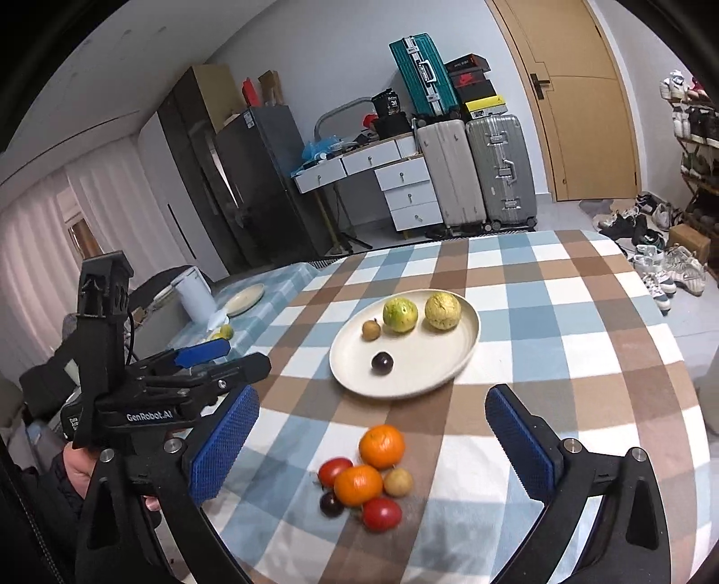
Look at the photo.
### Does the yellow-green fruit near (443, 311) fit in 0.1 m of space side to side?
yes

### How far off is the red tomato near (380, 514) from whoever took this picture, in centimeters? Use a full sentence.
The red tomato near (380, 514) is at a depth of 17 cm.

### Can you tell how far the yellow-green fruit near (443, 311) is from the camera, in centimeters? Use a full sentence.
In this image, the depth of the yellow-green fruit near (443, 311) is roughly 34 cm.

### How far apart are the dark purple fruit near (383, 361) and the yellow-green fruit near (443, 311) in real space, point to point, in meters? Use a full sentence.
The Euclidean distance from the dark purple fruit near (383, 361) to the yellow-green fruit near (443, 311) measures 0.10 m.

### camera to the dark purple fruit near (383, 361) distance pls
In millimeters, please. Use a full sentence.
The dark purple fruit near (383, 361) is at a depth of 328 mm.

